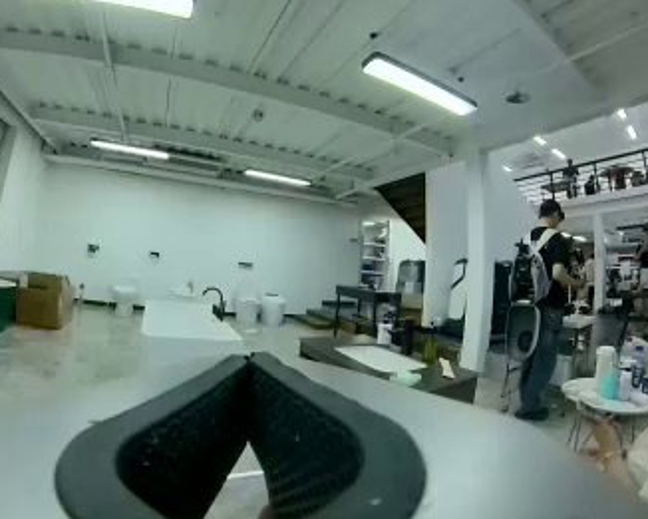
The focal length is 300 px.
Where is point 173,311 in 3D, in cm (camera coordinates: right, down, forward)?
(-143.7, 54.7, 271.3)

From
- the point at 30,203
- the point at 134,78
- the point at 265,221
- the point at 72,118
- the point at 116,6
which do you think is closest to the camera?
the point at 116,6

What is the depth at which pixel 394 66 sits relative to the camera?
1890 millimetres

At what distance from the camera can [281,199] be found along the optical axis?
5.887 m

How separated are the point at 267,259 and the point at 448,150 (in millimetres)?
3671

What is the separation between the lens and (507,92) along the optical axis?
2627 mm

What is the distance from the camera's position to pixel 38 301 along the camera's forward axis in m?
2.593

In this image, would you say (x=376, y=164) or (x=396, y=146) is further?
(x=376, y=164)

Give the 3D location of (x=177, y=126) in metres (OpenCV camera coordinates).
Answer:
(-1.963, -1.820, 3.518)

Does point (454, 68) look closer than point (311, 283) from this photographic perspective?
Yes

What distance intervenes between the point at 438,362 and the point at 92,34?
3.375 metres

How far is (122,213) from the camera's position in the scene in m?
4.433

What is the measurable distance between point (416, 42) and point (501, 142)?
179.9 centimetres

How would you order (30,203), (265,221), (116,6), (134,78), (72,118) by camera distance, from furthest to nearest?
1. (265,221)
2. (30,203)
3. (72,118)
4. (134,78)
5. (116,6)

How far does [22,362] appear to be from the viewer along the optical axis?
5.883 ft

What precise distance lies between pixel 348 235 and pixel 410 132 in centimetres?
362.3

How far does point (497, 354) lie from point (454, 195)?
2.194 metres

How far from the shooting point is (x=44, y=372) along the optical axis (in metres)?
1.817

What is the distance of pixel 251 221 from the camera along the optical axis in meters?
5.597

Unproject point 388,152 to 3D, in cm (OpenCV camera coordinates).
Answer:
(103.1, -160.5, 448.8)

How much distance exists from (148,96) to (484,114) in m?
3.861

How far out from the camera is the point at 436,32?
188.5cm

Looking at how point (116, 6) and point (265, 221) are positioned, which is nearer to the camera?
point (116, 6)
